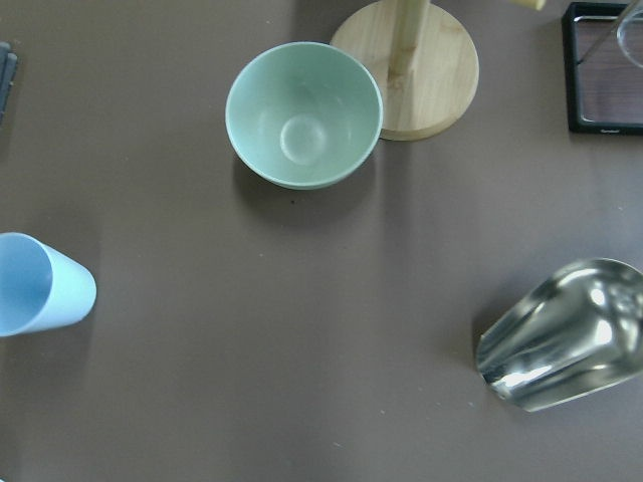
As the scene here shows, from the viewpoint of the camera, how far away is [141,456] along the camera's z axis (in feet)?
1.30

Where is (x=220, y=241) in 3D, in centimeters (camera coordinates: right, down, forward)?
(-9.6, 0.2, 43.5)

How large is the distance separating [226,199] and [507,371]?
293 millimetres

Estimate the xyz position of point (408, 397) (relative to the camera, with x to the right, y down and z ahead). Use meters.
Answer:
(0.073, 0.135, 0.399)

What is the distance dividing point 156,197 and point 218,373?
6.95 inches

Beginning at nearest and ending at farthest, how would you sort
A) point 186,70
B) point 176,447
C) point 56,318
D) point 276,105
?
point 56,318 < point 176,447 < point 276,105 < point 186,70

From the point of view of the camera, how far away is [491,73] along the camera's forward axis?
0.46 metres

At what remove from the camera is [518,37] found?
1.538ft

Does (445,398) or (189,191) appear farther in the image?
(189,191)

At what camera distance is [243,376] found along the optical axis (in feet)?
1.34

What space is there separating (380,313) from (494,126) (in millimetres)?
213

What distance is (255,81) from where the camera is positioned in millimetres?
418

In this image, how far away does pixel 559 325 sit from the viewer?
381mm

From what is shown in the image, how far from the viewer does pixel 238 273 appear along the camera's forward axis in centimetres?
42.7

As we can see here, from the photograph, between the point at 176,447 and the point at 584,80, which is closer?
the point at 176,447

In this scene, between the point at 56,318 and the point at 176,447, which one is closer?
the point at 56,318

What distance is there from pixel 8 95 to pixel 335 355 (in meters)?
0.42

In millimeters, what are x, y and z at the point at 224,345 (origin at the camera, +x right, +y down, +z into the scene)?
(-87, 95, 414)

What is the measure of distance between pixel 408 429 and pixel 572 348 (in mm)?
150

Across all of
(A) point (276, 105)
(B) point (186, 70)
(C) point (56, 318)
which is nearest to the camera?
(C) point (56, 318)

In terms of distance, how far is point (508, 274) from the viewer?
41.8cm

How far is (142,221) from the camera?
442 millimetres

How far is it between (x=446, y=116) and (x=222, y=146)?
0.22 m
